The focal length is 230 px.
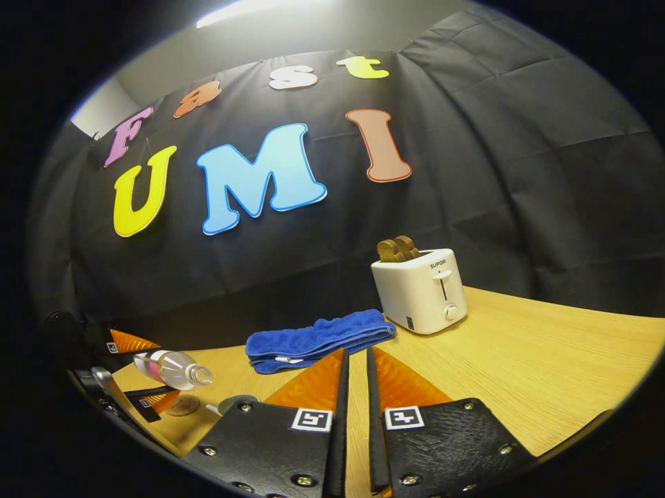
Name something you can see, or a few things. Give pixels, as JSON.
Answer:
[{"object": "pale wooden desk", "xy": [534, 374]}, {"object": "round brown coaster", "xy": [183, 404]}]

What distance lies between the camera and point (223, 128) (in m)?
0.612

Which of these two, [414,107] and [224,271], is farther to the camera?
[414,107]

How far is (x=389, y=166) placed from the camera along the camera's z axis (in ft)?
2.121

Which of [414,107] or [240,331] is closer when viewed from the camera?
[240,331]

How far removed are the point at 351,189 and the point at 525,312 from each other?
57.2 cm

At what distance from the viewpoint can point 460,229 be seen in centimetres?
63.3

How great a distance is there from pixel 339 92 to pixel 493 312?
959mm

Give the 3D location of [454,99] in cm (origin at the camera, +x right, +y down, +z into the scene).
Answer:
(41.2, -61.9, 53.0)

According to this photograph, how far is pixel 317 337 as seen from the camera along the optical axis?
0.466 meters

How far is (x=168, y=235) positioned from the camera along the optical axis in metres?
0.565

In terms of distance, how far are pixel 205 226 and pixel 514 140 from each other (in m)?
0.971

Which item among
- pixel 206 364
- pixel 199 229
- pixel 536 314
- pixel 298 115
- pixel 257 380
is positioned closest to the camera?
pixel 536 314

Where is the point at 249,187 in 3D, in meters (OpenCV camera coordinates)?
(-0.245, -0.202, 0.598)

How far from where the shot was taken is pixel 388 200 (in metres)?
0.640

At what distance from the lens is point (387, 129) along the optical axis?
65.5 centimetres

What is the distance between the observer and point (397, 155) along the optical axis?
0.652 m

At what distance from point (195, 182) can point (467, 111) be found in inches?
36.92
